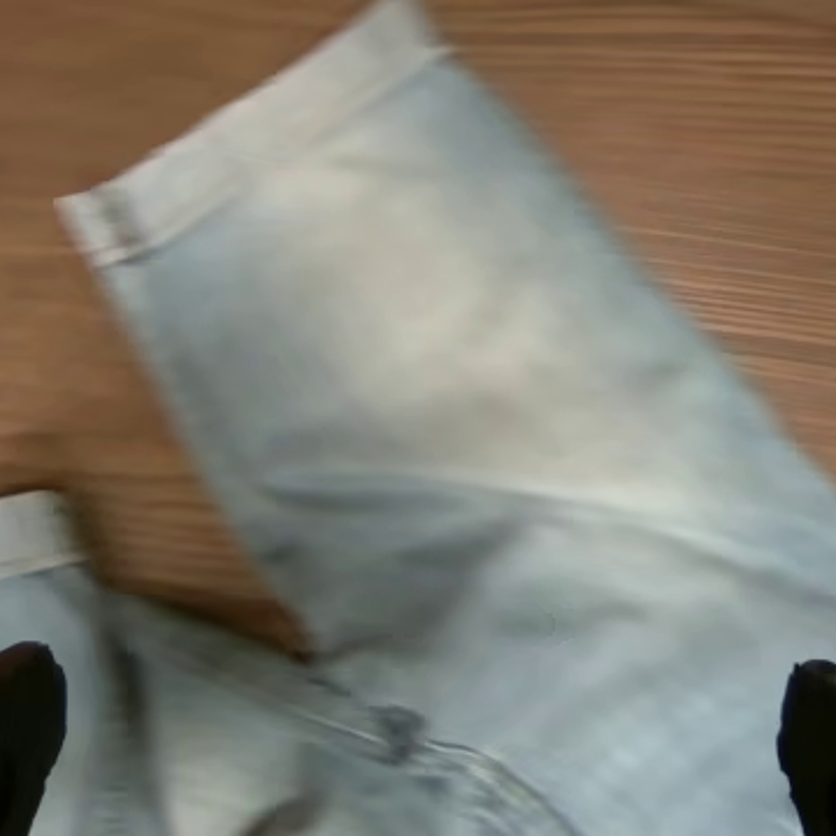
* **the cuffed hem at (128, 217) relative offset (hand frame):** 5 inches to the left / 0 inches up / 11 inches forward
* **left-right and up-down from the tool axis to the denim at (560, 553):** 3 inches to the right / 6 inches down
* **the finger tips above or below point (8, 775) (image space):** above
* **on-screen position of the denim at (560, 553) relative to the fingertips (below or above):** above
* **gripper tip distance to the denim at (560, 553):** 11 inches
